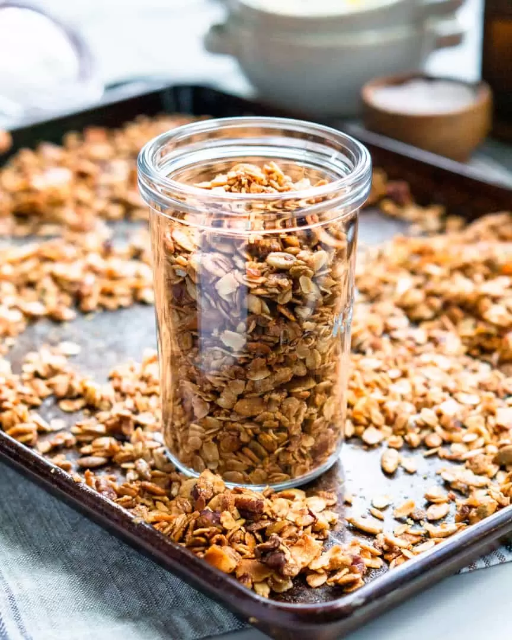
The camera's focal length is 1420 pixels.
Question: The glass jar: how wide? Reply in plain English.
Answer: Something like 86 millimetres.

Question: Let me know the length of the jar mouth. Reply in plain English.
Answer: Maybe 108 millimetres.

Question: The white ceramic pot seen at (x=326, y=60) — how long is it? Reply in plain English.
Answer: 192 millimetres.

Question: How far does the camera sit from the glass jar? Reply in plain English.
Answer: Roughly 605 millimetres.

Question: what length is the wooden bowl
Reply in plain English.
Answer: Roughly 89 millimetres at its longest.

Question: How far is the glass jar seen at (x=254, y=294) from the jar mouth seen at (x=242, y=145)? Reply in plain English.
Answer: Looks like 115 millimetres.

